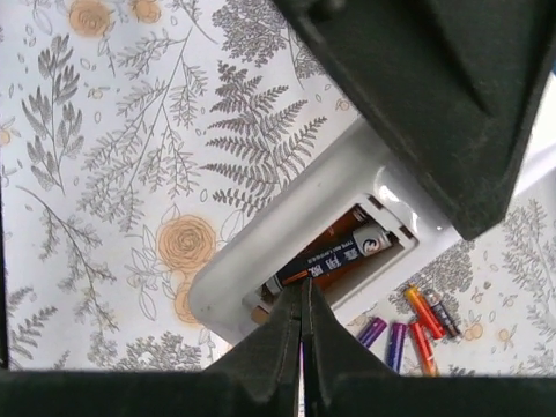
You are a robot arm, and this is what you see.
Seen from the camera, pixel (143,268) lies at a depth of 0.309 m.
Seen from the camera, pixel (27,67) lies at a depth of 0.323 m.
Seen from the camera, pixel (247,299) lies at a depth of 0.145 m.
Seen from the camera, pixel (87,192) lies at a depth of 0.313 m.
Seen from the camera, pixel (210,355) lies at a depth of 0.305 m.
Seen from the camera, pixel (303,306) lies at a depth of 0.120 m.
